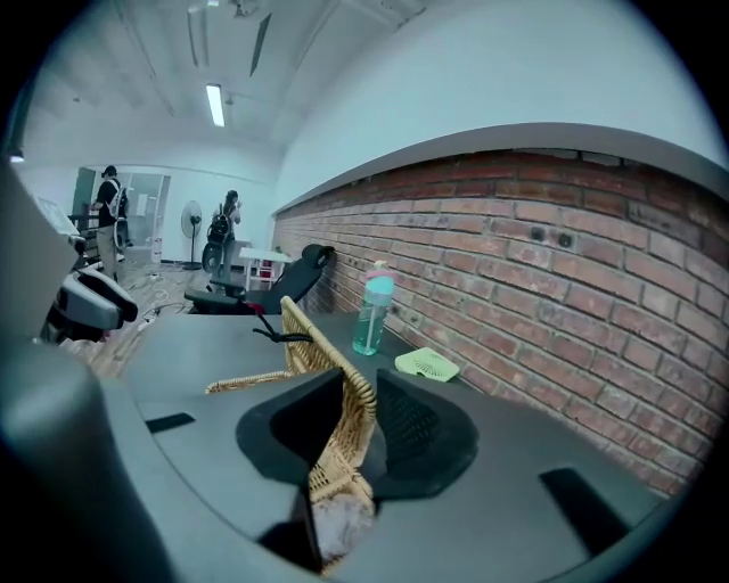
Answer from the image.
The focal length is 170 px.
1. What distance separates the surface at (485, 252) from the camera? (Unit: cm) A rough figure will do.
42 cm
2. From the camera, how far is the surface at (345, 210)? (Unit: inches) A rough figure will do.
42 in
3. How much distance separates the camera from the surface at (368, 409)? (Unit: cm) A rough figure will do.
10 cm
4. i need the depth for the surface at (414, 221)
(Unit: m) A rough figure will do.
0.63 m
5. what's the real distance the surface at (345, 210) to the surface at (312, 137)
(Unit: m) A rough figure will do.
1.32 m
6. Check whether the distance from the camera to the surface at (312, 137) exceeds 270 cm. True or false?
false
